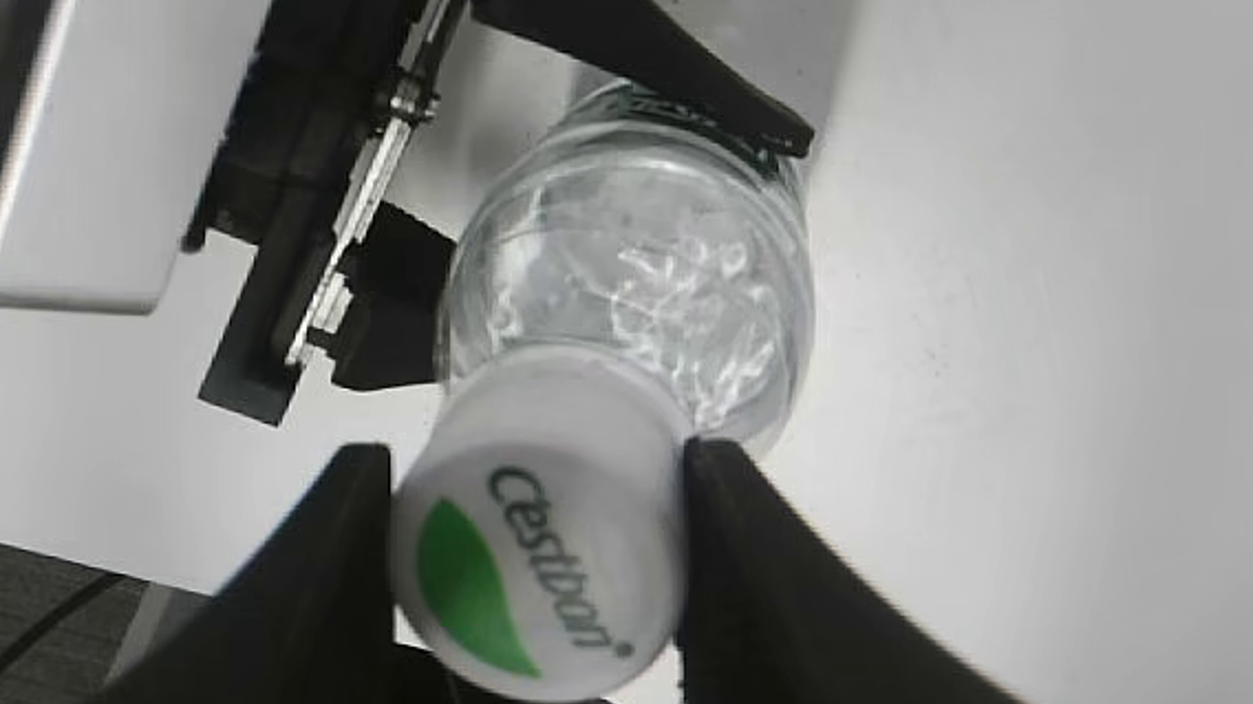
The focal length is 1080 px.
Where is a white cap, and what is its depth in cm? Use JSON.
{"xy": [539, 515], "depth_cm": 10.2}
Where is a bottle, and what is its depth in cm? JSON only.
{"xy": [627, 305], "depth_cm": 14.6}
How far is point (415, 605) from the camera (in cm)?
10.7
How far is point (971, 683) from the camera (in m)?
0.075
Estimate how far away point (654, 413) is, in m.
0.115
